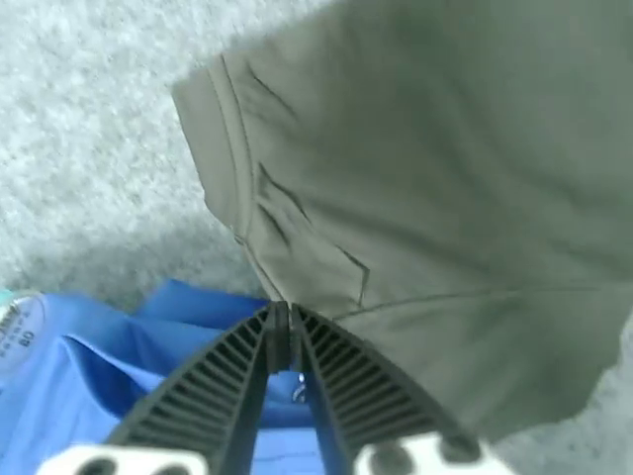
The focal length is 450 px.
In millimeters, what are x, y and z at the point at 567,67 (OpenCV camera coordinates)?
(107, -73, 191)

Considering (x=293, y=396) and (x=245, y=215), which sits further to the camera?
(x=245, y=215)

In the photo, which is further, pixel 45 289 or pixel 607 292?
pixel 45 289

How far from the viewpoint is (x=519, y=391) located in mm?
204

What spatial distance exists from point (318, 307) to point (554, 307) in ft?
0.344

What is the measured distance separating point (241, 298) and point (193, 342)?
0.115 ft

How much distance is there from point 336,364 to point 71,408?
118mm

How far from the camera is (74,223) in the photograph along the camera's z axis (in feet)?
0.729

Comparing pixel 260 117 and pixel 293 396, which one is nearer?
pixel 293 396

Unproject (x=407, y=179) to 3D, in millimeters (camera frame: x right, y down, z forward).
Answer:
(42, -27, 202)

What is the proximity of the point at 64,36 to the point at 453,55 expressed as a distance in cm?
18.3

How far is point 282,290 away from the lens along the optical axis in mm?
207

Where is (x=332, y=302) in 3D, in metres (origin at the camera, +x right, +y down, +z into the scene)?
(0.008, 0.030, 0.208)

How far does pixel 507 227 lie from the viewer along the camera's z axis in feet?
0.652

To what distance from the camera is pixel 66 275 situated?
0.738ft

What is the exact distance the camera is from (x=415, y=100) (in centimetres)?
19.9

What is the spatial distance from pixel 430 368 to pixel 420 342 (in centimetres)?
1.2

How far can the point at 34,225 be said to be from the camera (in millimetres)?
225

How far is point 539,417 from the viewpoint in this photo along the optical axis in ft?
0.670

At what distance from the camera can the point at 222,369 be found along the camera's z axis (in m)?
0.101

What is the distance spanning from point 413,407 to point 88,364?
118 millimetres
